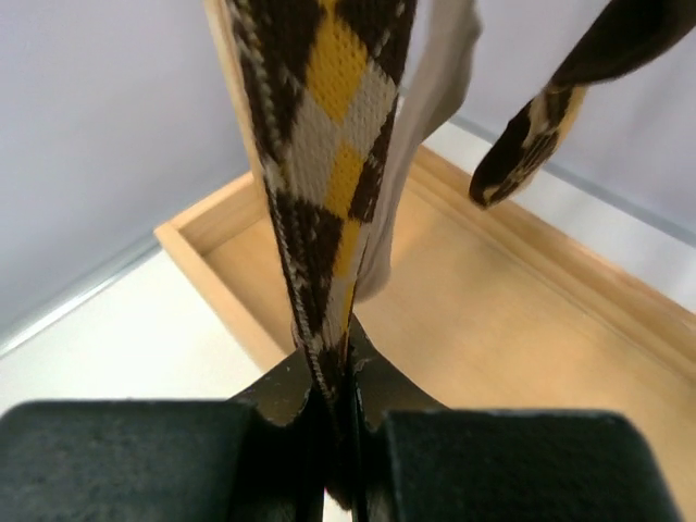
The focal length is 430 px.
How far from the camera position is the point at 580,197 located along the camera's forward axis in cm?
41.9

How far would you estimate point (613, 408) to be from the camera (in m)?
0.296

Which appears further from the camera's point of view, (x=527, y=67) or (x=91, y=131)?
(x=527, y=67)

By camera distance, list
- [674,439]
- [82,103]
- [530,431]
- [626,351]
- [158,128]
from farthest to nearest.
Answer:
1. [158,128]
2. [82,103]
3. [626,351]
4. [674,439]
5. [530,431]

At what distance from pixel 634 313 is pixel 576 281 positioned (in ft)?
0.146

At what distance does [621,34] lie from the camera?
4.86 inches

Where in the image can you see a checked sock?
(318, 163)

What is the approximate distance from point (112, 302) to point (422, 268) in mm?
272

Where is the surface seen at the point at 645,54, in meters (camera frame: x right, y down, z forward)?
(0.085, -0.060, 0.120)

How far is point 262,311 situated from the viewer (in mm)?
353

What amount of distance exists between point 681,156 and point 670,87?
0.062 metres

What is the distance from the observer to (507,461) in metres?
0.032

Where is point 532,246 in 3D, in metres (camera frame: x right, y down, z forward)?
(0.151, -0.015, 0.347)

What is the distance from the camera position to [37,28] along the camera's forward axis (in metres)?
0.304

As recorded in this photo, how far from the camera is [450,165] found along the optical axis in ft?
1.232

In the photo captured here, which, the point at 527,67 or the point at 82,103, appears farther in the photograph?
the point at 527,67

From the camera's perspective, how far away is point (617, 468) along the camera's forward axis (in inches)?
1.24

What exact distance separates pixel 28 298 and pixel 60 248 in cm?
5.8
